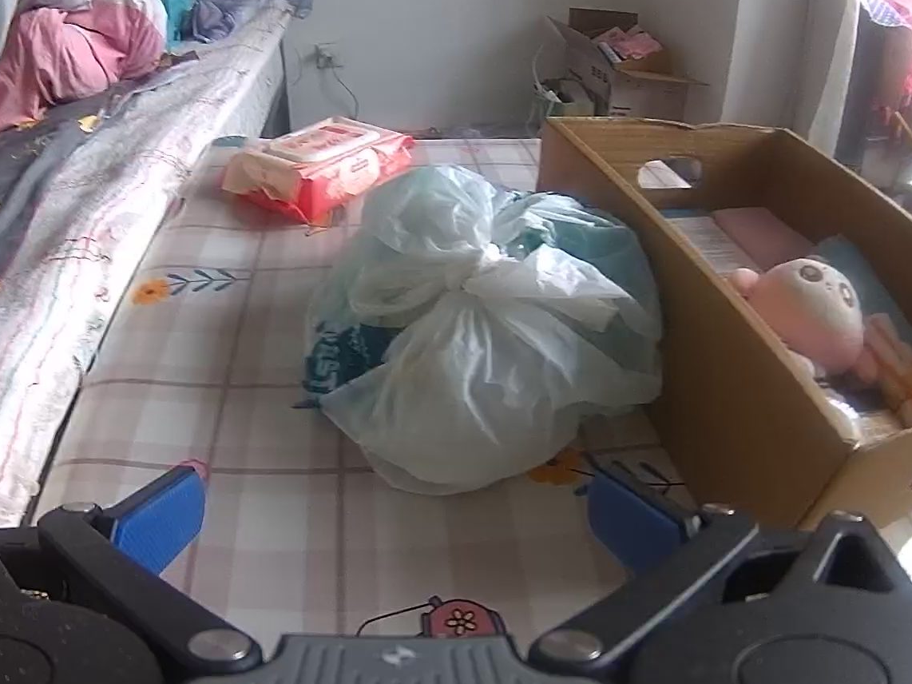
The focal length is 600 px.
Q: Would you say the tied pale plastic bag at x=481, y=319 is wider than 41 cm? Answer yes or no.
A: no
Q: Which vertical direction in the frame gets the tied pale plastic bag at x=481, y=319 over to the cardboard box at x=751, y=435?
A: down
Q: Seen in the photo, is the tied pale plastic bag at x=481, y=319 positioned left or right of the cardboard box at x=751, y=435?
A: left
